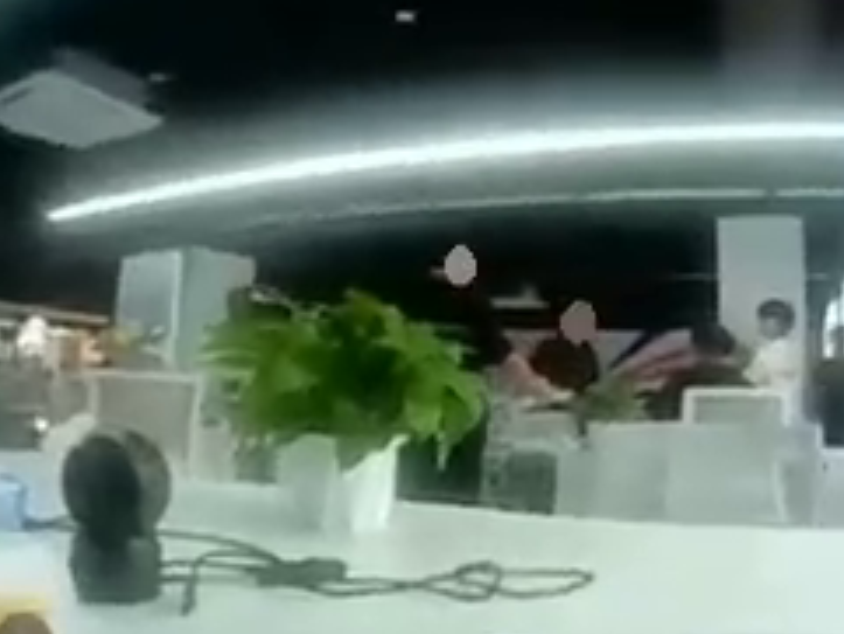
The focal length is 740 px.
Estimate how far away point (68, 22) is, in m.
2.81
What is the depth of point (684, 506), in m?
1.41
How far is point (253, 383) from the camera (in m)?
0.92
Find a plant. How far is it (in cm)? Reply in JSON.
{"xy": [355, 369], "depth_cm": 90.9}
